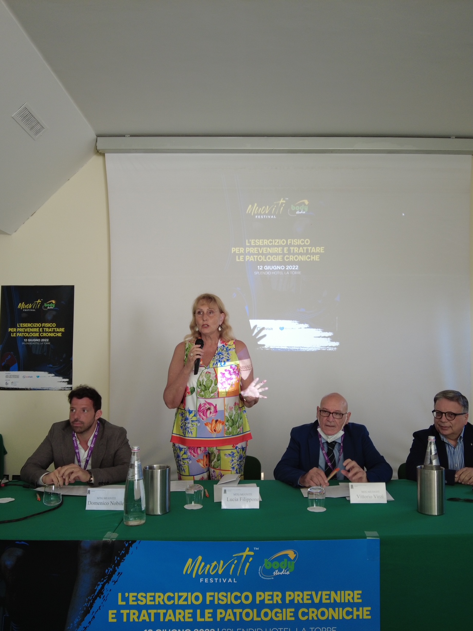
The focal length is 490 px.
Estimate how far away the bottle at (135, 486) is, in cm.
195.0
